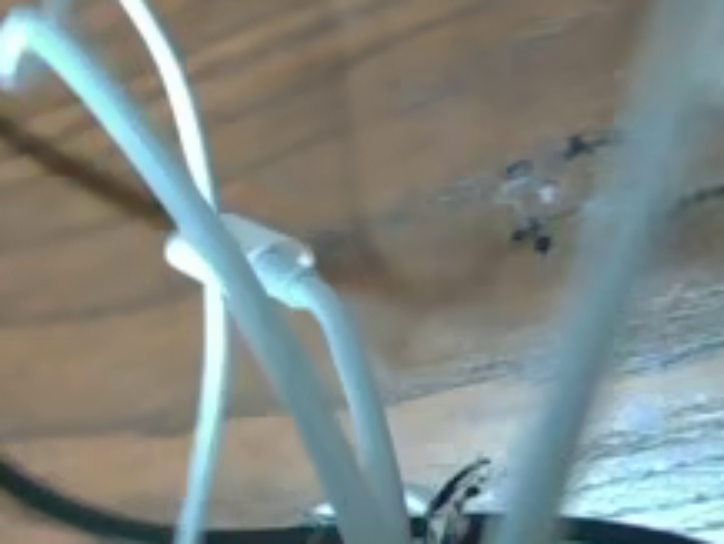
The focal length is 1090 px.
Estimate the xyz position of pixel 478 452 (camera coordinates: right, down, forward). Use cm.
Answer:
(2.1, 3.2, 19.3)

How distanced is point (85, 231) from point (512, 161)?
0.291ft

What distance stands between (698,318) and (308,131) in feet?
0.243

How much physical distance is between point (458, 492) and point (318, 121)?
0.233 ft

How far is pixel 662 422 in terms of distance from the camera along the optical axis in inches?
7.04

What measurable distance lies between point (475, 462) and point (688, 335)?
45 mm

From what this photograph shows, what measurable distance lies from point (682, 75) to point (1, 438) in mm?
161

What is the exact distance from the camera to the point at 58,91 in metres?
0.212

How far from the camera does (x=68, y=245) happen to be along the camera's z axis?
8.62 inches

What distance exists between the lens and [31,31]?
208mm

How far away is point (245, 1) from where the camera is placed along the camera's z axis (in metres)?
0.192

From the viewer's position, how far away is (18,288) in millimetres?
227

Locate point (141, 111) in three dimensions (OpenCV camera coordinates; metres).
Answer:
(-0.040, -0.029, 0.198)

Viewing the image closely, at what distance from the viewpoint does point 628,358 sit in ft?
0.589

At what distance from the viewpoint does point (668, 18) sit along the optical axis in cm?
16.4

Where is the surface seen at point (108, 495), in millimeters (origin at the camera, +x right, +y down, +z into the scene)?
(-53, 47, 229)

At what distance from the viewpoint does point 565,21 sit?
6.73 inches

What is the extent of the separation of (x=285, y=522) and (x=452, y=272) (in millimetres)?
63
